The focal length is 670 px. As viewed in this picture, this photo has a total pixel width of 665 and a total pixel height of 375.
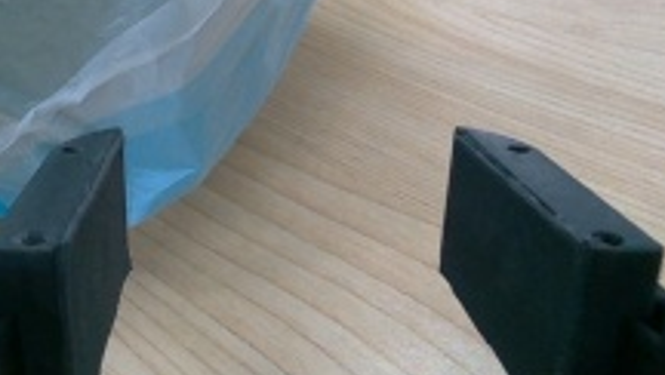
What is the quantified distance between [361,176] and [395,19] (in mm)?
86

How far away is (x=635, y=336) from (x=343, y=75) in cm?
18.1

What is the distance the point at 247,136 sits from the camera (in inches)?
9.05

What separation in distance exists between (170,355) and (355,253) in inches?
2.24

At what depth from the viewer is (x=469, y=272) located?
10.0 centimetres

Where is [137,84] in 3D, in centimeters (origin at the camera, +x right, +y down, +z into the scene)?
(-4.0, -2.1, 13.3)

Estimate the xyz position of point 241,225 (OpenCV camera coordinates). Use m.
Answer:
(-0.028, 0.011, 0.202)

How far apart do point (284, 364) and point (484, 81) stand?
0.121 metres

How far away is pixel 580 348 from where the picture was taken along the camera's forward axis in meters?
0.078

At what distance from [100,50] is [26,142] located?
25 mm

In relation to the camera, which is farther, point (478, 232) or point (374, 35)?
point (374, 35)

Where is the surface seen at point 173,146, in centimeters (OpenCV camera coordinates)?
(-3.6, -0.9, 14.8)

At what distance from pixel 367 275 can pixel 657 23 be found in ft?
0.464

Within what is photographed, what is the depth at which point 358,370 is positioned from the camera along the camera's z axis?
0.544 ft

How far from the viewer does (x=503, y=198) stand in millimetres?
90

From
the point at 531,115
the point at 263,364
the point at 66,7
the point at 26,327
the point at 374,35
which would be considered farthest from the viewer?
the point at 374,35

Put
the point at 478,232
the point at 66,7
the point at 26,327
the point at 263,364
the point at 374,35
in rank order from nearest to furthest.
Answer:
the point at 26,327, the point at 478,232, the point at 66,7, the point at 263,364, the point at 374,35

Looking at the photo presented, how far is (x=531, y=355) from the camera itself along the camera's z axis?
0.277ft

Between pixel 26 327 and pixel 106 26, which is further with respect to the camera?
pixel 106 26

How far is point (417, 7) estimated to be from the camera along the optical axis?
0.270 meters

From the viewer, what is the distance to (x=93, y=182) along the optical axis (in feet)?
0.280

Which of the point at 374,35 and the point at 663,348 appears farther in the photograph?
the point at 374,35

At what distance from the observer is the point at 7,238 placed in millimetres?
70
